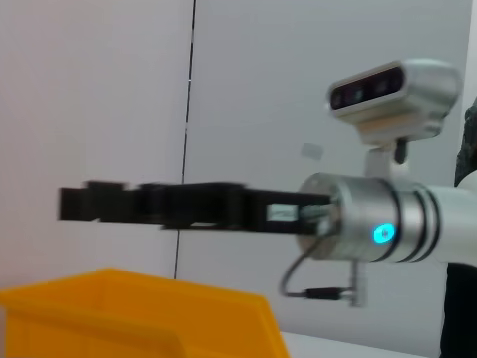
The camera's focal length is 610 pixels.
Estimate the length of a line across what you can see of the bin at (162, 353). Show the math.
Physical span ≈ 23.2 cm
Edges: (7, 350), (286, 350)
Apparent span = 286 − 7 = 279 px
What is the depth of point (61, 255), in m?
0.676
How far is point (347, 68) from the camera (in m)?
0.872
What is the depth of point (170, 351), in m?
0.437
